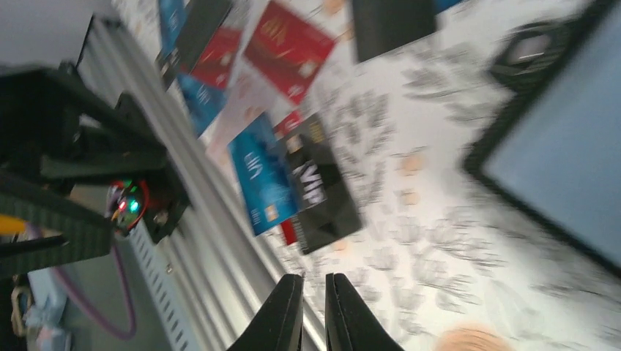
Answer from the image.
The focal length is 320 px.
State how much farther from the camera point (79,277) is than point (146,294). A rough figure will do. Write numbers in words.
Twelve centimetres

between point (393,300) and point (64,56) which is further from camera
Point (64,56)

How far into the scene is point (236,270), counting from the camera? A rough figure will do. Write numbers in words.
Twenty-six centimetres

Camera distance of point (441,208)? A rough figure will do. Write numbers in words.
Sixteen centimetres

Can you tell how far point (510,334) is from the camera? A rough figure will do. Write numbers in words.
Fourteen centimetres

